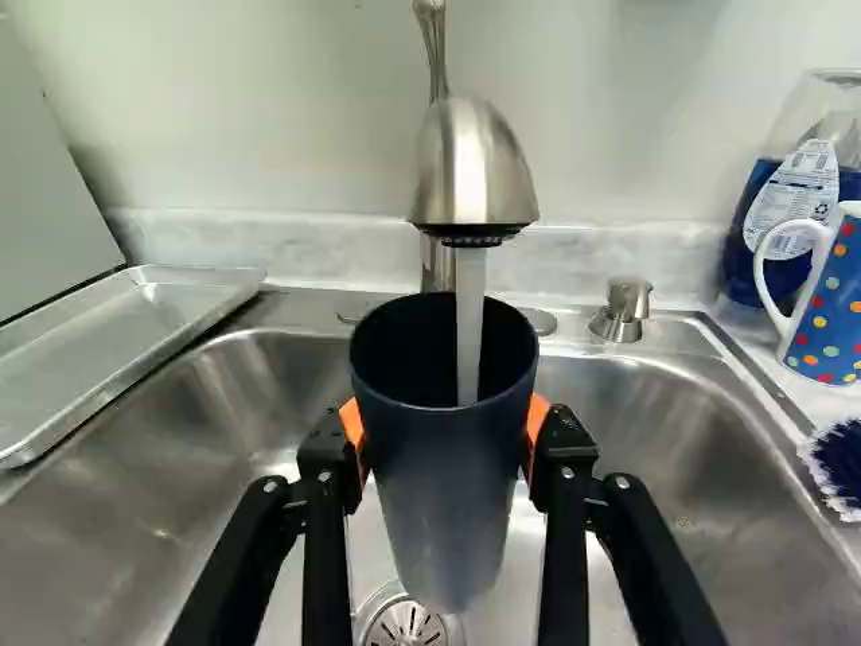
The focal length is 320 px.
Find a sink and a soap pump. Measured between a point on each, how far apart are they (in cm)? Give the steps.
Sink: pixel (698, 483), depth ~ 28.8 cm
Soap pump: pixel (622, 308), depth ~ 33.3 cm
Difference across the image ~ 16.9 cm
Depth difference = 33.3 - 28.8 = 4.5 cm
Straight-line distance = sqrt(difference across the image**2 + depth difference**2) = sqrt(16.9**2 + 4.5**2) = 17.5 cm
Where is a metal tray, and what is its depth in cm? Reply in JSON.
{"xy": [129, 331], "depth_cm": 36.3}
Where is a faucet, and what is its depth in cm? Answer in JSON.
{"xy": [472, 162], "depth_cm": 11.6}
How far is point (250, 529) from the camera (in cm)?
10.4
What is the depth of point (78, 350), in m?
0.335
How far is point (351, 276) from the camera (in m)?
0.460
